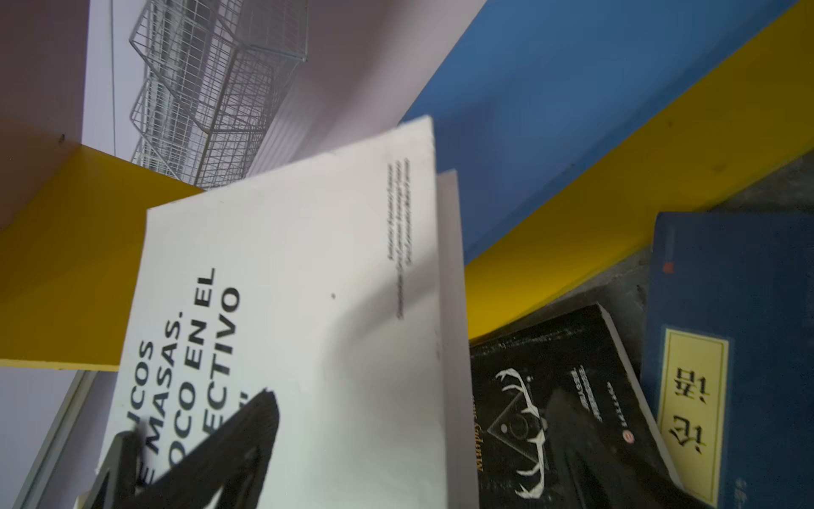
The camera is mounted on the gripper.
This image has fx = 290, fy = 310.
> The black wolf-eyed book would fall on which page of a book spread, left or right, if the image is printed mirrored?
left
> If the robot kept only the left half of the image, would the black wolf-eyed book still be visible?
no
